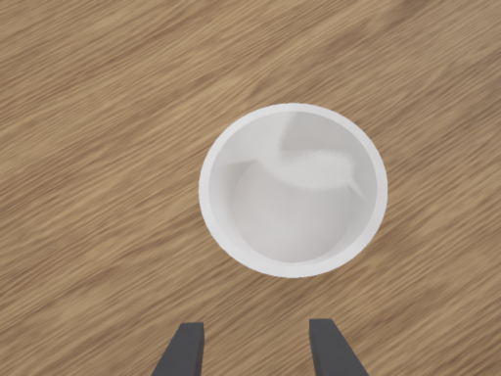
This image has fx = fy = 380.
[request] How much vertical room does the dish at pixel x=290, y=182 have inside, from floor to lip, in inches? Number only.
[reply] 1.1
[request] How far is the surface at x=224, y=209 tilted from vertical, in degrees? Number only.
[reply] 15
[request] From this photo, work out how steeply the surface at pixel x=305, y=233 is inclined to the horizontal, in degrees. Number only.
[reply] 0
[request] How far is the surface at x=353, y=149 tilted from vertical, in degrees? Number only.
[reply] 13
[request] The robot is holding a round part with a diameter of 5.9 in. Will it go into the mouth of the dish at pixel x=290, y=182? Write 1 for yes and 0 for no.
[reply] 0
